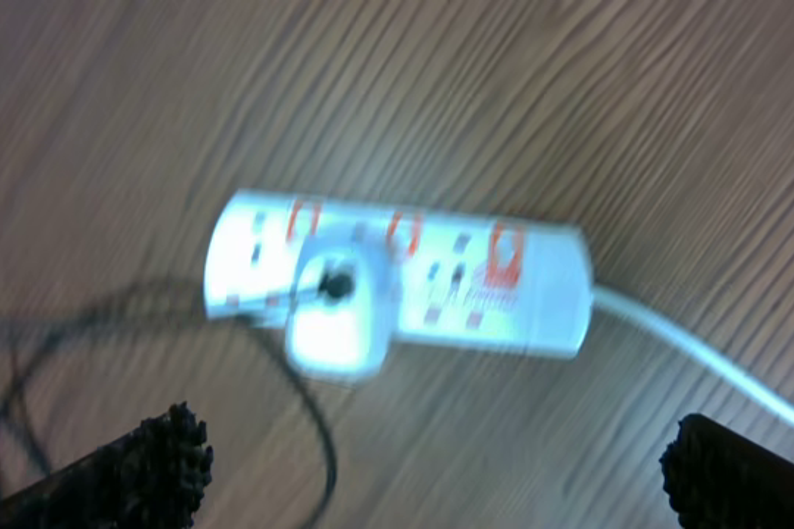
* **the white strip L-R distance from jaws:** 94 millimetres right
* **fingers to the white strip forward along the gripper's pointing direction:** 166 millimetres
